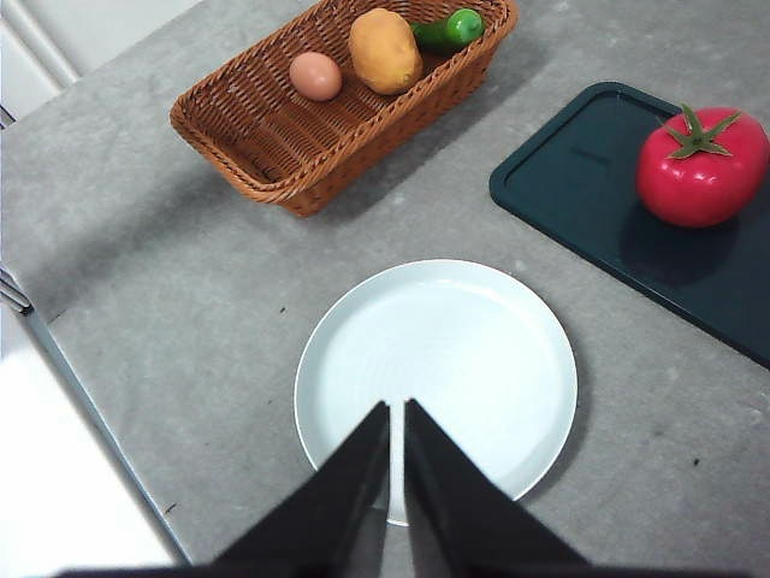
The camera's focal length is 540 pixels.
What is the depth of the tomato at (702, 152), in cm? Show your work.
True span ≈ 8.1 cm
Edges: (699, 226), (705, 107)
Apparent span = sqrt((705 - 699)^2 + (226 - 107)^2) = 119 px
Depth = focal length * true span / apparent span = 540 * 8.1 / 119 = 36.8 cm
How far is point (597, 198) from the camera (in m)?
0.424
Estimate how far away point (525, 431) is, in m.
0.341
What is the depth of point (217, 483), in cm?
36.9
